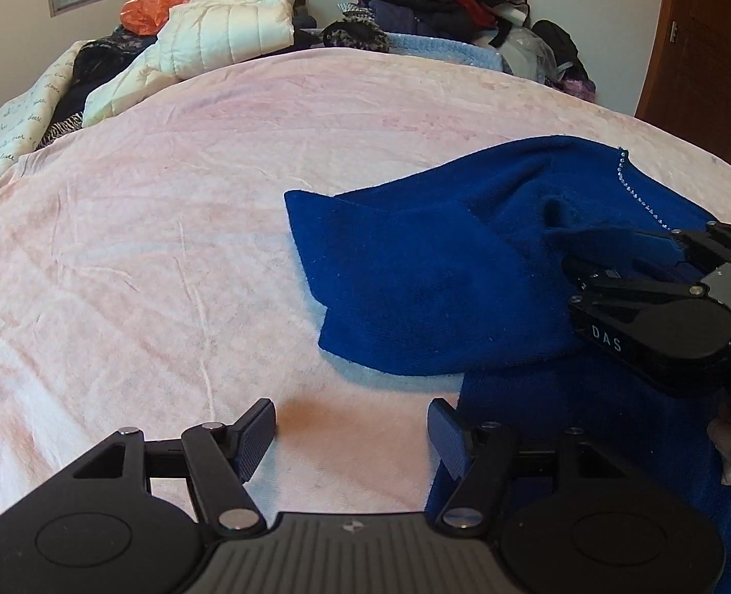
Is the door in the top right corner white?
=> No, it's brown.
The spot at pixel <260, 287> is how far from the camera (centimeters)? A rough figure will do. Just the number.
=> 22
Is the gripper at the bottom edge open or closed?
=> It is open.
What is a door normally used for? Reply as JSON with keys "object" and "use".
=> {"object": "door", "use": "closing off or entering a room"}
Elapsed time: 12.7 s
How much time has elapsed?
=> The elapsed time is 12.7 s.
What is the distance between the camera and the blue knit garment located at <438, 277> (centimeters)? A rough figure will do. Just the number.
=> 19
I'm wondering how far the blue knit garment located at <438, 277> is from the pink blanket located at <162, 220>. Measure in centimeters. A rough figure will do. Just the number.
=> 20
